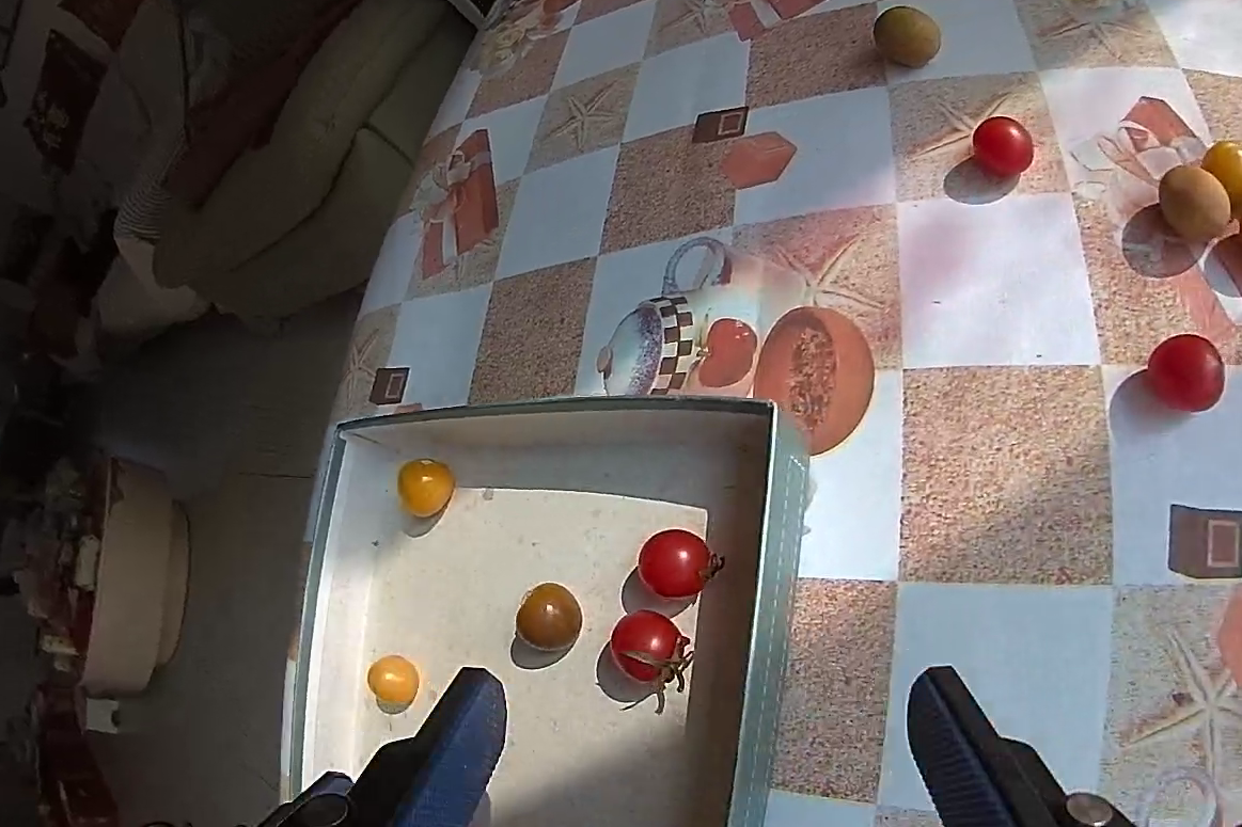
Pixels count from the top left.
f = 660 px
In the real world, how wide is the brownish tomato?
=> 0.02 metres.
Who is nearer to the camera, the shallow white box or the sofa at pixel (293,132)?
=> The shallow white box.
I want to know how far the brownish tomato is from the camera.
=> 0.21 metres.
